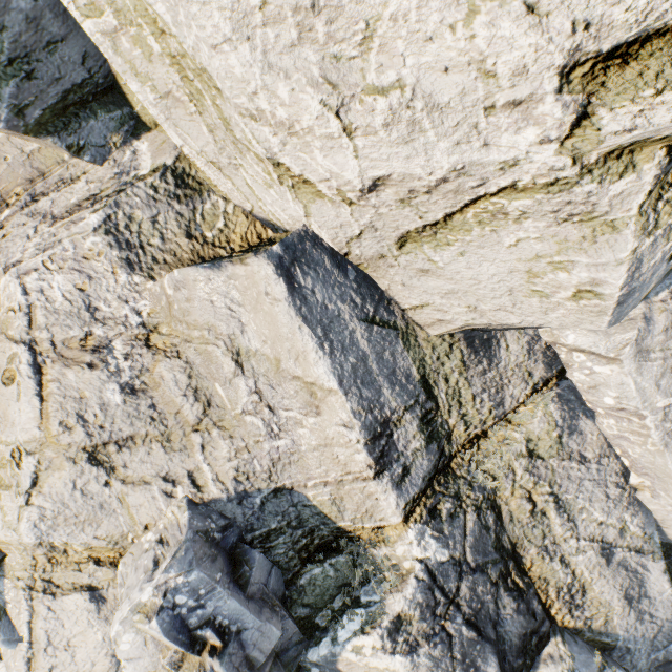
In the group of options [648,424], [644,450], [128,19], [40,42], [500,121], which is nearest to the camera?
[500,121]

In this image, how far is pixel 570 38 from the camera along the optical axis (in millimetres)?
2764

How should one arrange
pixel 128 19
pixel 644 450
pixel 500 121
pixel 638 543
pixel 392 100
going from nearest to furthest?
pixel 500 121 → pixel 392 100 → pixel 128 19 → pixel 644 450 → pixel 638 543

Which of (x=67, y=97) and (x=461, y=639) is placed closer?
(x=67, y=97)

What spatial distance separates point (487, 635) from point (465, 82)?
915cm

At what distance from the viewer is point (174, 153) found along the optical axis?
19.1ft

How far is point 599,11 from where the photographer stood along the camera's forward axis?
262 cm

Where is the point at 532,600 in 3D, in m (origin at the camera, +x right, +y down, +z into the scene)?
(4.17, 5.59, 7.12)

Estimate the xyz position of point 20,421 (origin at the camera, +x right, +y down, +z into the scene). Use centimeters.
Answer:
(-581, 157, 618)

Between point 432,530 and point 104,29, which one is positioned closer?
point 104,29

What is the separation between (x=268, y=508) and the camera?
645cm

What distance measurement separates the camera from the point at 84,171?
20.5 ft

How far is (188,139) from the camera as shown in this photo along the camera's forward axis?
5254 mm

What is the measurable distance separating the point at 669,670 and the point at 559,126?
1147cm

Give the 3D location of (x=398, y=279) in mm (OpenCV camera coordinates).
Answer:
(1060, -953, 5703)

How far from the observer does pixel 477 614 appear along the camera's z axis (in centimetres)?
659

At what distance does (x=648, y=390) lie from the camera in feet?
19.6

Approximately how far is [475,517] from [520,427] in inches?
77.9

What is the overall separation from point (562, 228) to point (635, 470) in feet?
20.4

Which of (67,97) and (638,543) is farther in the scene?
(638,543)

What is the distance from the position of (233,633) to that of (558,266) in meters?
7.35

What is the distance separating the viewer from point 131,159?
6074 millimetres

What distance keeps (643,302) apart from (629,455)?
3373 mm
